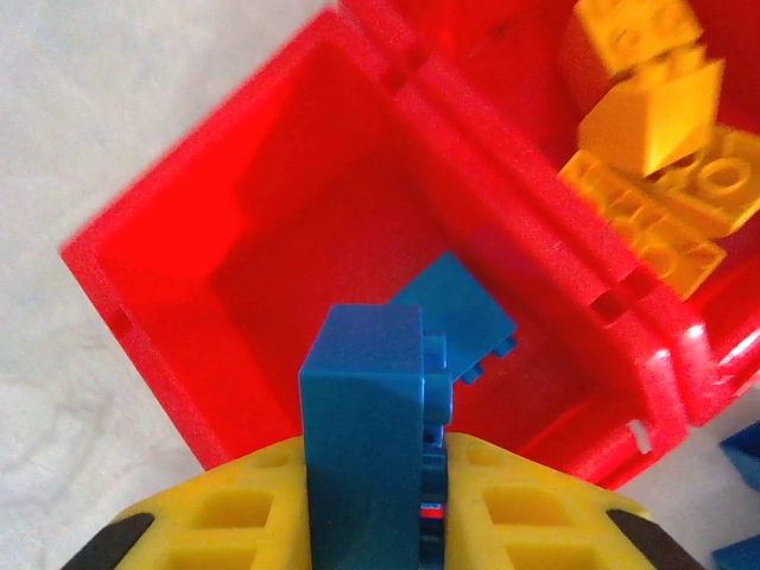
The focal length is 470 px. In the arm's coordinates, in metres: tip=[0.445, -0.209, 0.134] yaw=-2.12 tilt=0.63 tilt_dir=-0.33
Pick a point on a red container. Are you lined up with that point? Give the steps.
Red container: pixel (334, 177)
Going straight down, the gripper lands at: (377, 463)
Offset right in the image ≈ -0.033 m
Offset up in the image ≈ 0.100 m
Image right, in the arm's axes = (cos(yaw), sin(yaw)) = (cos(-2.12), sin(-2.12)) = (-0.522, -0.853)
Image up, in the arm's axes = (-sin(yaw), cos(yaw)) = (0.853, -0.522)
Move = offset right * image right + offset up * image up = -0.033 * (-0.522, -0.853) + 0.100 * (0.853, -0.522) = (0.103, -0.024) m
Goal = tip + move = (0.445, -0.209) + (0.103, -0.024) = (0.548, -0.233) m
Distance to move = sqrt(0.103^2 + (-0.024)^2) = 0.106 m
Lined up (within 0.02 m)? 0.106 >= 0.02, so no
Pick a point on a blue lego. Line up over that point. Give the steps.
Blue lego: pixel (460, 309)
Going straight down, the gripper lands at: (377, 463)
Offset right in the image ≈ 0.019 m
Offset up in the image ≈ 0.038 m
Image right, in the arm's axes = (cos(yaw), sin(yaw)) = (cos(-2.12), sin(-2.12)) = (-0.522, -0.853)
Image up, in the arm's axes = (-sin(yaw), cos(yaw)) = (0.853, -0.522)
Move = offset right * image right + offset up * image up = 0.019 * (-0.522, -0.853) + 0.038 * (0.853, -0.522) = (0.022, -0.036) m
Goal = tip + move = (0.445, -0.209) + (0.022, -0.036) = (0.467, -0.245) m
Distance to move = sqrt(0.022^2 + (-0.036)^2) = 0.042 m
Lined up already (within 0.02 m)? 0.042 >= 0.02, so no
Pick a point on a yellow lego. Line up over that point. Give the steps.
Yellow lego: pixel (673, 249)
Going straight down, the gripper lands at: (377, 463)
Offset right in the image ≈ 0.097 m
Offset up in the image ≈ 0.058 m
Image right, in the arm's axes = (cos(yaw), sin(yaw)) = (cos(-2.12), sin(-2.12)) = (-0.522, -0.853)
Image up, in the arm's axes = (-sin(yaw), cos(yaw)) = (0.853, -0.522)
Move = offset right * image right + offset up * image up = 0.097 * (-0.522, -0.853) + 0.058 * (0.853, -0.522) = (-0.001, -0.113) m
Goal = tip + move = (0.445, -0.209) + (-0.001, -0.113) = (0.444, -0.322) m
Distance to move = sqrt((-0.001)^2 + (-0.113)^2) = 0.113 m
Lined up already (within 0.02 m)? 0.113 >= 0.02, so no
